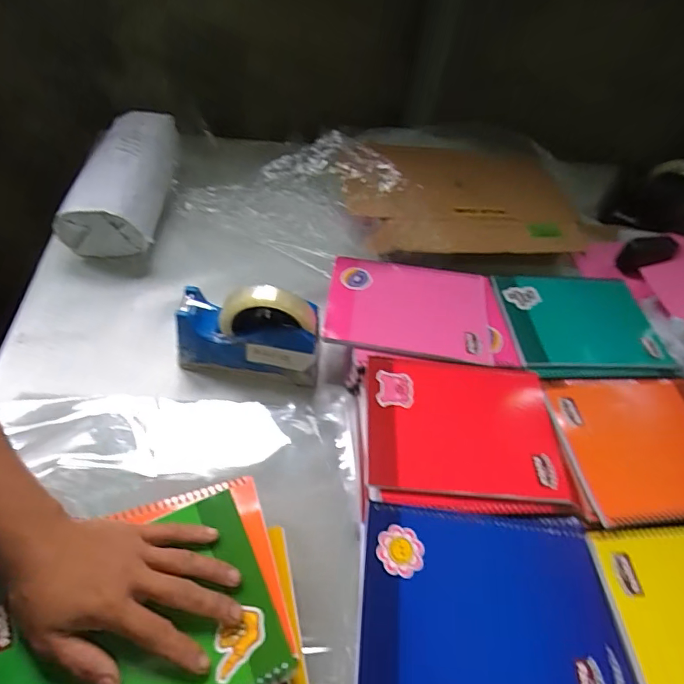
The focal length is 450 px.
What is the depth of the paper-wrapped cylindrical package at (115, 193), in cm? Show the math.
Opposite edges: (142, 111), (95, 258)
Actual size ≈ 22.5 cm
Size in pixels = √((142 - 95)² + (258 - 111)²) = 154 px
Depth = focal length · actual size / size in pixels = 450 · 22.5 / 154 = 65.7 cm
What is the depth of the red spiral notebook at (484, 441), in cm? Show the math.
Opposite edges: (366, 423), (558, 442)
Actual size ≈ 19.8 cm
Size in pixels = √((558 - 366)² + (442 - 423)²) = 193 px
Depth = focal length · actual size / size in pixels = 450 · 19.8 / 193 = 46.2 cm
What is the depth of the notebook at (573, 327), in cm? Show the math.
Opposite edges: (492, 278), (677, 373)
Actual size ≈ 26.9 cm
Size in pixels = √((677 - 492)² + (373 - 278)²) = 208 px
Depth = focal length · actual size / size in pixels = 450 · 26.9 / 208 = 58.2 cm
